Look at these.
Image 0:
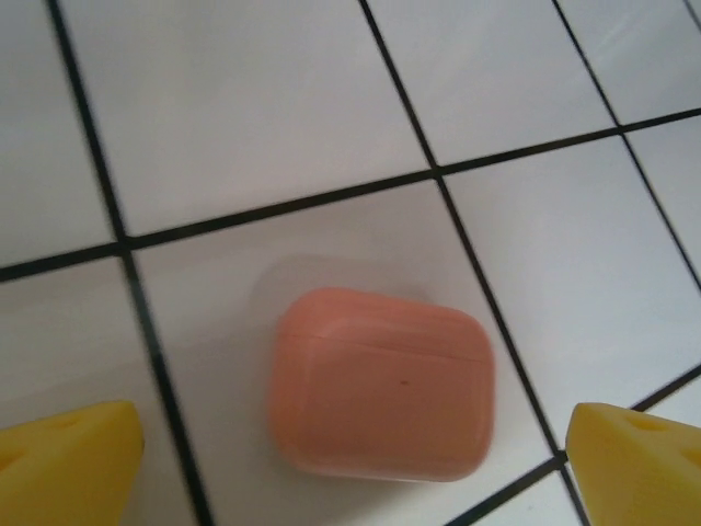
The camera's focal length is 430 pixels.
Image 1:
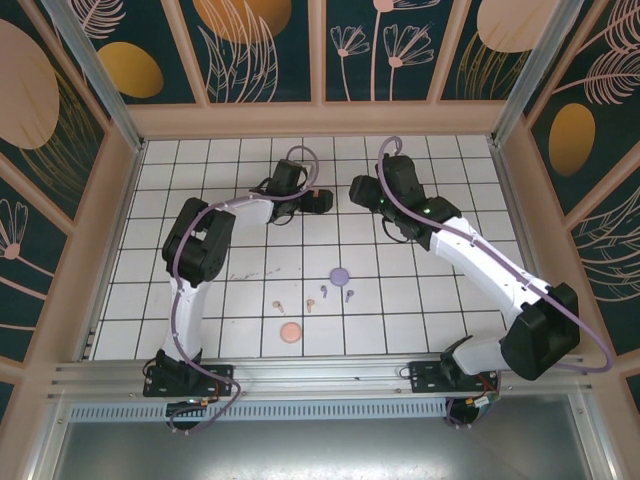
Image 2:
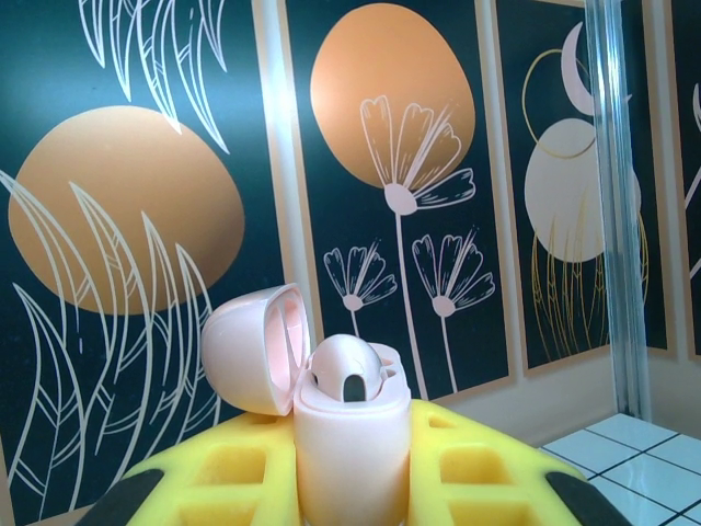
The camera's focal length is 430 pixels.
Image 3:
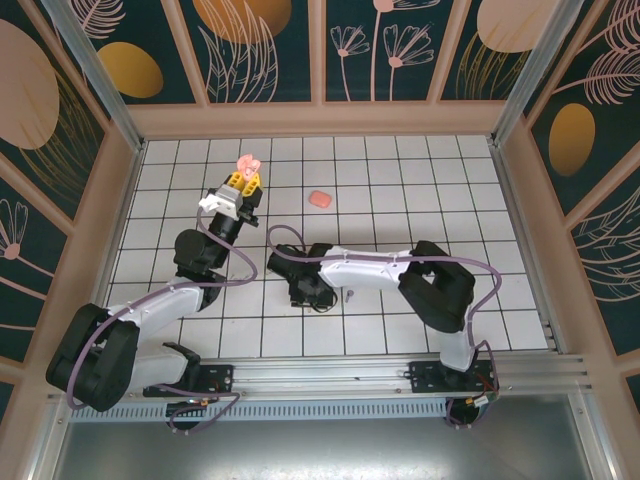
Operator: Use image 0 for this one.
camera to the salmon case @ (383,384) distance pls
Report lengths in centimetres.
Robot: ~10.2 centimeters.
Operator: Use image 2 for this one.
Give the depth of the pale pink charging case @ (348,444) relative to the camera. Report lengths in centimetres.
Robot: ~6.6 centimeters.
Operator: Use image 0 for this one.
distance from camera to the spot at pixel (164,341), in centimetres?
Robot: ~10.8 centimeters.
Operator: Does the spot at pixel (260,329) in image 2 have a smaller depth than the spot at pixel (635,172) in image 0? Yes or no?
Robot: Yes.
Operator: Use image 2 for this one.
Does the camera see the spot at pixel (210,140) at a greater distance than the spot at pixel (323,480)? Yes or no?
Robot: Yes.
